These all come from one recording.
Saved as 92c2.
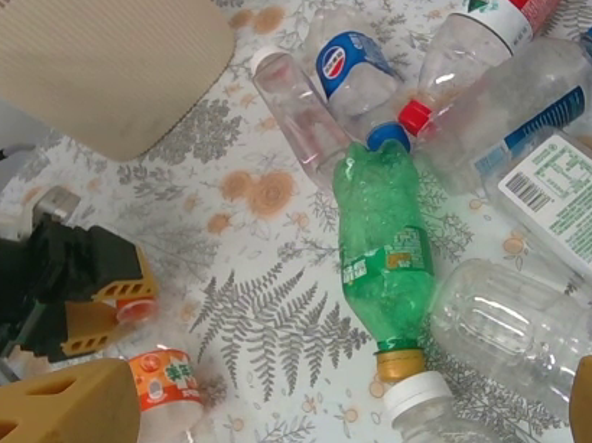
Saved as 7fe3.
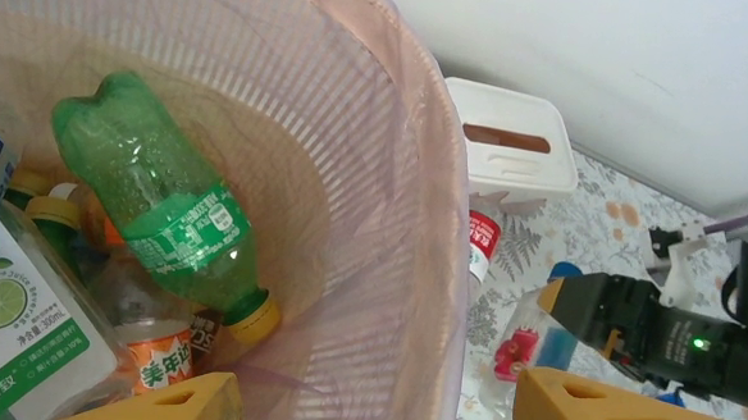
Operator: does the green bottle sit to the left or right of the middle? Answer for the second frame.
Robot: Left
